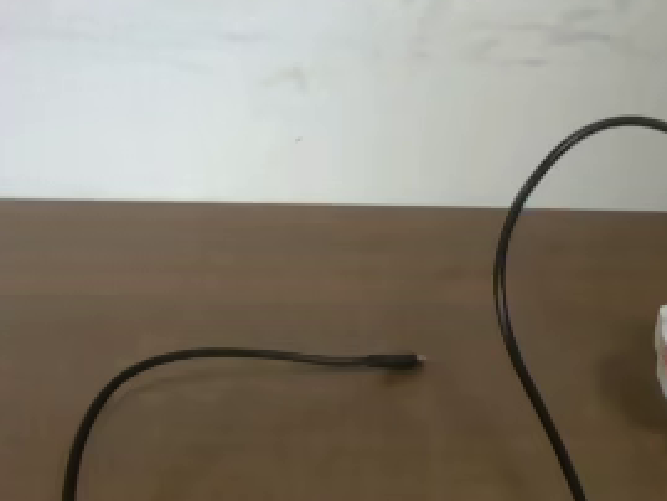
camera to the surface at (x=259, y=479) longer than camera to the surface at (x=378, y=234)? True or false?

false

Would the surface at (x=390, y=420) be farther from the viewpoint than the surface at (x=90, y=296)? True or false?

false

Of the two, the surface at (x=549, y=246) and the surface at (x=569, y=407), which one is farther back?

Probably the surface at (x=549, y=246).

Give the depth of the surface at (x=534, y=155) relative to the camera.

Approximately 60.4 cm.

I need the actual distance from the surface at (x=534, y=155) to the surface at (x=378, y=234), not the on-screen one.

Close to 13.5 cm.

